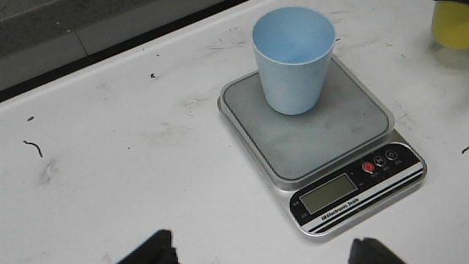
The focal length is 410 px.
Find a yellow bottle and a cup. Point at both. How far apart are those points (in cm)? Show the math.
Yellow bottle: at (460, 26), depth ≈ 42.8 cm
Cup: at (293, 37), depth ≈ 40.3 cm
Gap across the image ≈ 17.4 cm
Depth gap = 42.8 - 40.3 = 2.5 cm
Distance = √(gap across the image² + depth gap²) = √(17.4² + 2.5²) = 17.6 cm
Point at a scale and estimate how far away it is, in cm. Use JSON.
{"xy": [336, 161], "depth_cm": 39.9}
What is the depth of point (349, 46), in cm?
53.1
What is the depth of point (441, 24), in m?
0.44
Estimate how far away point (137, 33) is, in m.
0.54
